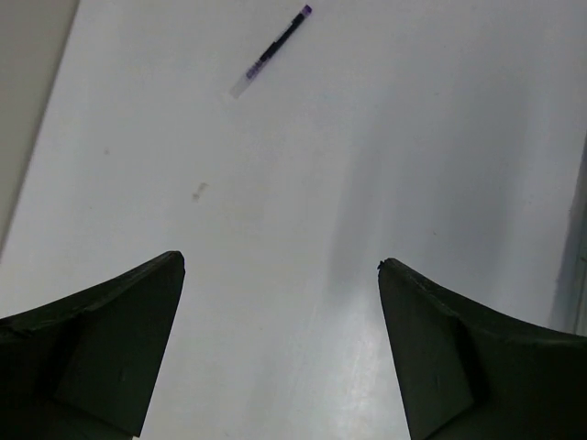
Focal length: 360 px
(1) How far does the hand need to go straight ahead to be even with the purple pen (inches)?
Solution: I'd say 13.6 inches.
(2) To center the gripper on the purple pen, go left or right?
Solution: Left, as far as I can tell.
